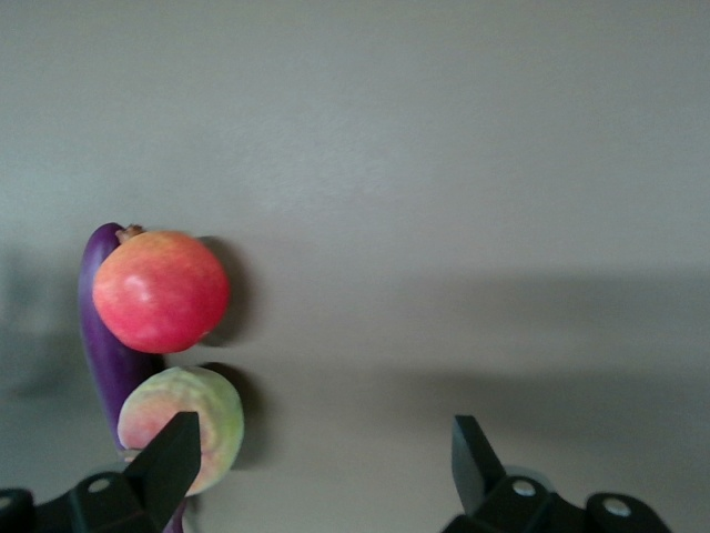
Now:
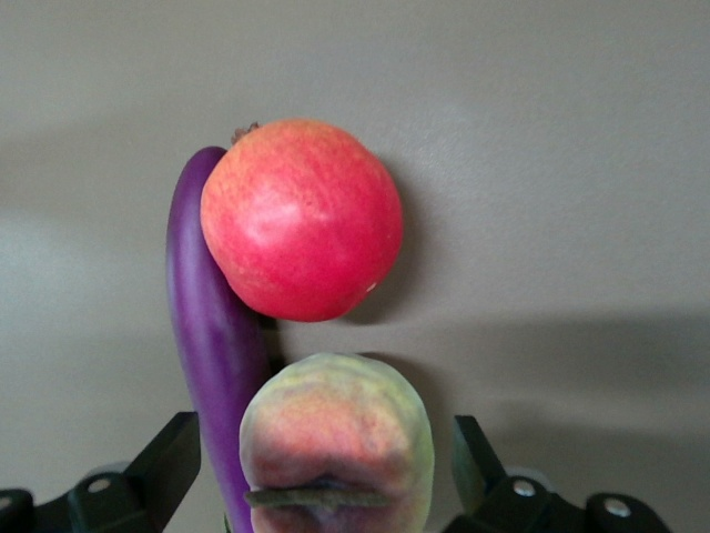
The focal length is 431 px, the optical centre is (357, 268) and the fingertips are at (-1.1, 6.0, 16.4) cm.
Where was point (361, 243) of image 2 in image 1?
[186, 318]
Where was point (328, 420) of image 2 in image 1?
[164, 412]
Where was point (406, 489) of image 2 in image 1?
[210, 449]
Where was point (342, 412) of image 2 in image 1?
[173, 408]
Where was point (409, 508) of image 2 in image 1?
[212, 459]
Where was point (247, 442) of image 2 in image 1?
[120, 423]
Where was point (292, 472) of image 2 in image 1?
[144, 440]
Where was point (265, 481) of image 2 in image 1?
[130, 445]
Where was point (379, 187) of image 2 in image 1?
[201, 282]
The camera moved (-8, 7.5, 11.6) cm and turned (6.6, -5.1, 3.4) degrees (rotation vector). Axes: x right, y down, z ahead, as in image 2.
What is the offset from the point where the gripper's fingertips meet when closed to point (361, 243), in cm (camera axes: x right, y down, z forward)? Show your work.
In image 1: (186, 318)
Lens distortion: small
Without the rotation = (186, 318) rotated by (-6.6, 5.1, -3.4) degrees = (231, 376)
Disparity in y = 376 - 243 = 133 px
Pixels from centre = 376 - 268 = 108 px
Depth = (focal length · move down - pixels from centre · move ahead) / disparity = (431 · 7.5 - 108 · 11.6) / 133 = (3232.5 - 1252.8) / 133 = 1979.7 / 133 = 14.9 cm
Right of the camera = (x - centre x) · depth / focal length = (361 - 357) · 14.9 / 431 = 0.1 cm
Down from the camera = (y - centre y) · depth / focal length = (243 - 268) · 14.9 / 431 = -0.9 cm
From the fingertips = (right, down, depth) - fingertips = (0.1, -0.9, 14.9) - (-1.1, 6.0, 16.4) = (1.2, -6.9, -1.5) cm
Between the fingers? no
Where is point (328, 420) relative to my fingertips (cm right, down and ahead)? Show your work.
In image 1: (164, 412)
Lens distortion: small
Without the rotation = (164, 412) rotated by (-6.6, 5.1, -3.4) degrees = (211, 474)
Disparity in x = 211 - 328 = -117 px
Pixels from centre = 211 - 357 = -146 px
Depth = (focal length · move right - pixels from centre · move ahead) / disparity = (431 · (-8) - (-146) · 11.6) / (-117) = (-3448 - (-1693.6)) / (-117) = -1754.4 / (-117) = 15.0 cm
Right of the camera = (x - centre x) · depth / focal length = (328 - 357) · 15.0 / 431 = -1.0 cm
Down from the camera = (y - centre y) · depth / focal length = (420 - 268) · 15.0 / 431 = 5.3 cm
From the fingertips = (right, down, depth) - fingertips = (-1.0, 5.3, 15.0) - (-1.1, 6.0, 16.4) = (0.1, -0.7, -1.4) cm
Between the fingers? yes
